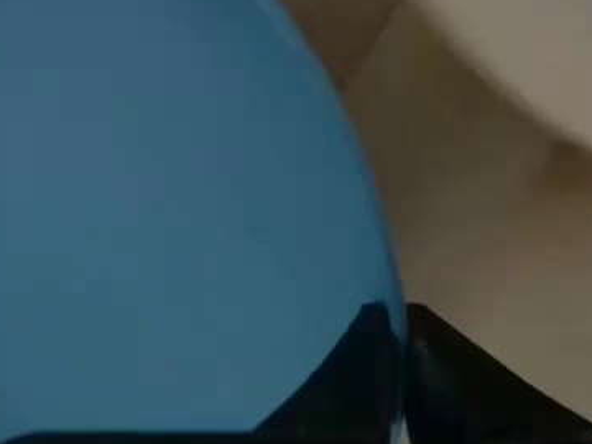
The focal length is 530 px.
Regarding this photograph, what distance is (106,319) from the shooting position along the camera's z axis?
0.488ft

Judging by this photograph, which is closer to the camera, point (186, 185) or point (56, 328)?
point (186, 185)

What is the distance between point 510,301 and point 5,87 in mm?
130

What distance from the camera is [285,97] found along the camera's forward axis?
0.351ft

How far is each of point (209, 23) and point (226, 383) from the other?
0.09 m

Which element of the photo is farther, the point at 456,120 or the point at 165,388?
the point at 165,388

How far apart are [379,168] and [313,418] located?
73mm

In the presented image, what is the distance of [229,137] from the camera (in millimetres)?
115

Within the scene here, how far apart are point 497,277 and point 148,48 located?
0.307 ft

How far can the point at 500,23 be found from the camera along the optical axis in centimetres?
9.8

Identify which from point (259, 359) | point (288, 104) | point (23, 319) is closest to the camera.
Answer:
point (288, 104)

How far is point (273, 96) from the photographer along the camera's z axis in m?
0.11

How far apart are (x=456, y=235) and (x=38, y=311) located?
11.6 cm

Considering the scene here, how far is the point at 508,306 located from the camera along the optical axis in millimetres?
127

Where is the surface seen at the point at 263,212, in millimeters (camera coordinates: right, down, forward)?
(-7, -2, 118)

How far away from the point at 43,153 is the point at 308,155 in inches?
2.71

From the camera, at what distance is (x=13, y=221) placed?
0.15m

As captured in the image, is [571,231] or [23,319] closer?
[571,231]

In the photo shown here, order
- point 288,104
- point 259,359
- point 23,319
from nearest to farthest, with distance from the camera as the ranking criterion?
point 288,104 → point 259,359 → point 23,319

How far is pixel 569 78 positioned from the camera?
3.87 inches

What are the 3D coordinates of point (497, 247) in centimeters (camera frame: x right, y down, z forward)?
(4.8, 0.6, 12.1)

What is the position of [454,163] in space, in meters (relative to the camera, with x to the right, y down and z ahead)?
(0.036, -0.013, 0.117)

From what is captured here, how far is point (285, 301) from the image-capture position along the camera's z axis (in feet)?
0.41
